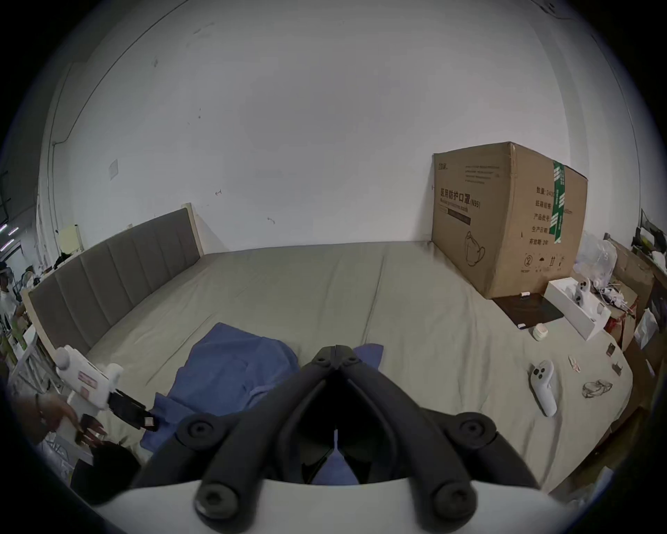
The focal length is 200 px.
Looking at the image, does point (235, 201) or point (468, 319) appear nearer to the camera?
point (468, 319)

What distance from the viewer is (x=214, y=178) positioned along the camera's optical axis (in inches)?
39.16

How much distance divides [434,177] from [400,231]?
0.364 meters

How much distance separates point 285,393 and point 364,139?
1.076 meters

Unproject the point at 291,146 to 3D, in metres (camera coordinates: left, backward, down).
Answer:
(0.221, -0.904, -0.639)

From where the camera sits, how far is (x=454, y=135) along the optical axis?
78.1 cm

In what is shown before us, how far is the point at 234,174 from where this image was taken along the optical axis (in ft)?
3.217

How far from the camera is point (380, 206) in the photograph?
1.011 meters

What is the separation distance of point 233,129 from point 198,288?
0.895 metres

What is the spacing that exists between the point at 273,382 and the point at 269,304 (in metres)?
0.296

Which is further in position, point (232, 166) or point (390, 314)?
point (232, 166)

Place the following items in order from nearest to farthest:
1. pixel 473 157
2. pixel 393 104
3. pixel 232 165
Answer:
pixel 473 157 < pixel 393 104 < pixel 232 165

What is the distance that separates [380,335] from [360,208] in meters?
0.750

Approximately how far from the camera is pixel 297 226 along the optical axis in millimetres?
1097

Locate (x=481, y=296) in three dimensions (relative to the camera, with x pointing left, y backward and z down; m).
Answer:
(-0.494, -0.534, 0.095)

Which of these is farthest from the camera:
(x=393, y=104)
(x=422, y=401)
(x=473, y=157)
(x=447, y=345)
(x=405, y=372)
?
(x=393, y=104)

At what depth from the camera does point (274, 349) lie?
1.413 feet

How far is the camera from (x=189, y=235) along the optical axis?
3.489 ft

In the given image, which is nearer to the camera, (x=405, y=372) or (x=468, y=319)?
(x=405, y=372)

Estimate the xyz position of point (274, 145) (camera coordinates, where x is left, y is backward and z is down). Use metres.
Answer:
(0.317, -0.905, -0.656)

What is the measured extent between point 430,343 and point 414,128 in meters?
1.004

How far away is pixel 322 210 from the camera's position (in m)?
1.045

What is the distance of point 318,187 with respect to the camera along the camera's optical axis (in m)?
0.996
